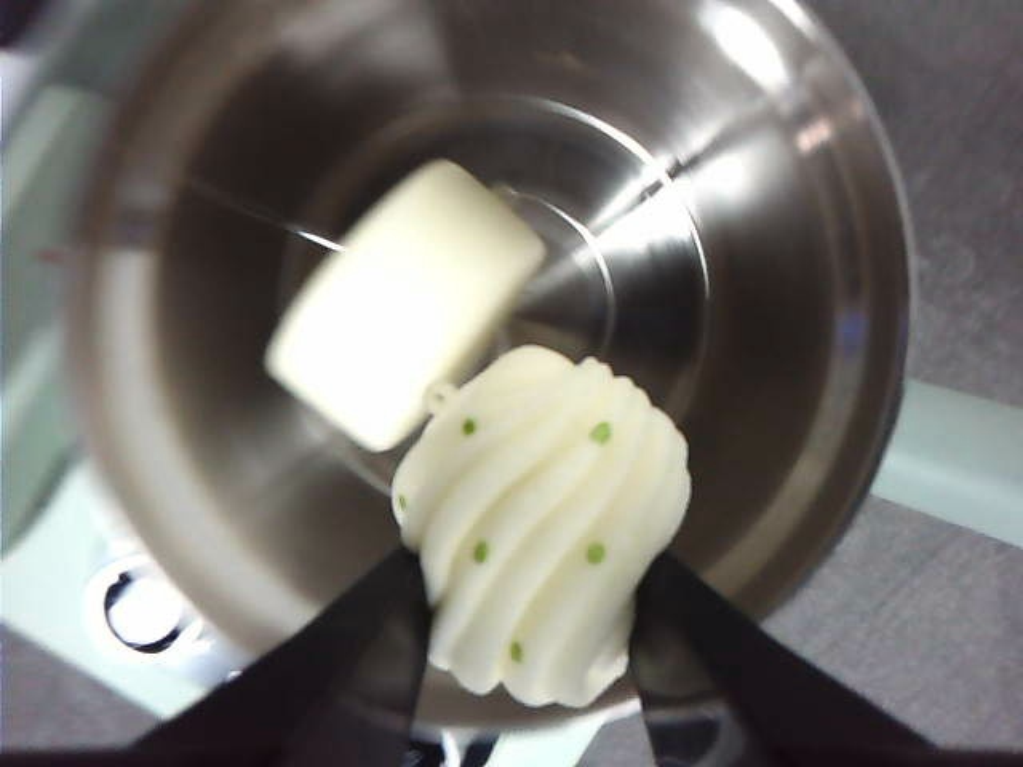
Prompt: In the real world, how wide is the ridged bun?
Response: 40 millimeters

